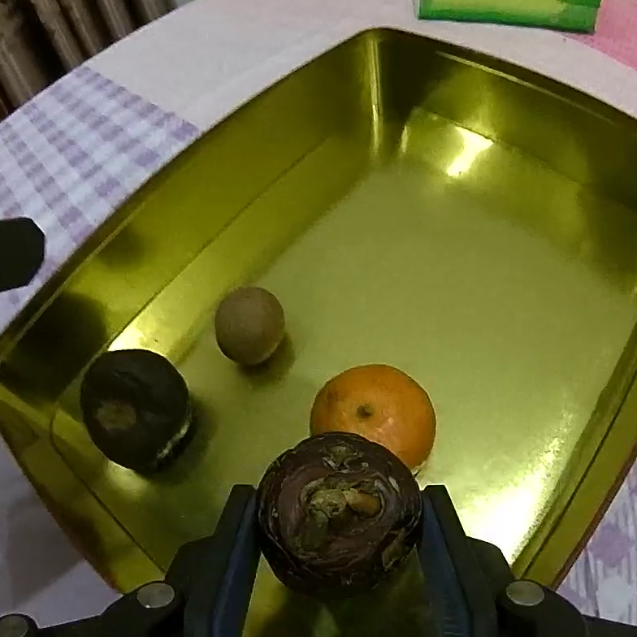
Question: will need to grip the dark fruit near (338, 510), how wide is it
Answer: About 36 millimetres across.

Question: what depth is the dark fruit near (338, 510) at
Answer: Somewhere near 103 millimetres.

